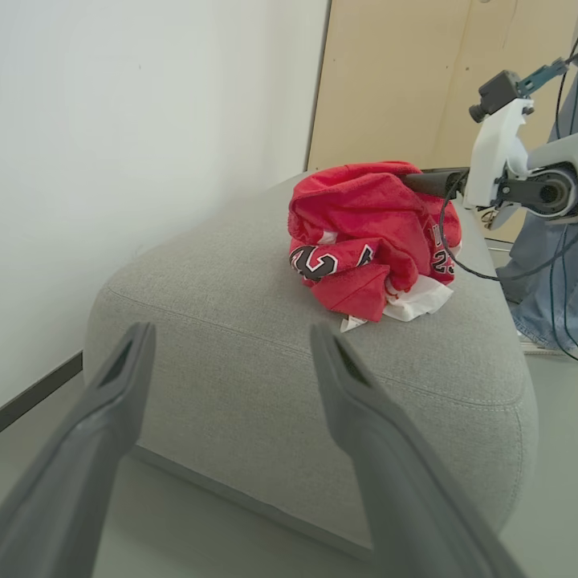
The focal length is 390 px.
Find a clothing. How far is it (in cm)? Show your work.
Position in the image: (374, 266)
Edges: (358, 165), (379, 320)
Size in pixels = √((379 - 358)² + (320 - 165)²) = 156 px
Real size ≈ 17.5 cm
Depth = focal length · real size / size in pixels = 390 · 17.5 / 156 = 43.8 cm
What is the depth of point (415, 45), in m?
1.754
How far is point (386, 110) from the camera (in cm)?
190.0
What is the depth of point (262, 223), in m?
0.715
